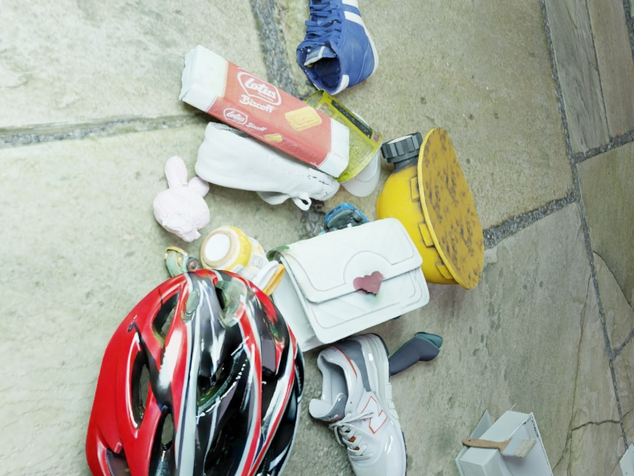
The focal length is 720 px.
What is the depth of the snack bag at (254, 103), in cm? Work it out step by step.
Edge pixels: (183, 69), (348, 154)
Real span across the line of sight ≈ 22.9 cm
Span in the image = √((348 - 183)² + (154 - 69)²) = 186 px
Distance from the camera = focal length × real span / span in the image = 720 × 22.9 / 186 = 88.6 cm
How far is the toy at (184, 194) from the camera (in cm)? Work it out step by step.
Edge pixels: (181, 158), (181, 239)
Real span across the line of sight ≈ 9.1 cm
Span in the image = 239 - 158 = 81 px
Distance from the camera = focal length × real span / span in the image = 720 × 9.1 / 81 = 80.9 cm
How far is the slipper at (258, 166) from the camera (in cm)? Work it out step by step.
Edge pixels: (200, 145), (328, 199)
Real span across the line of sight ≈ 17.7 cm
Span in the image = √((328 - 200)² + (199 - 145)²) = 139 px
Distance from the camera = focal length × real span / span in the image = 720 × 17.7 / 139 = 91.7 cm
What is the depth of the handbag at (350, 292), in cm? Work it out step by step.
Edge pixels: (275, 303), (421, 257)
Real span across the line of sight ≈ 20.5 cm
Span in the image = √((421 - 275)² + (303 - 257)²) = 153 px
Distance from the camera = focal length × real span / span in the image = 720 × 20.5 / 153 = 96.5 cm
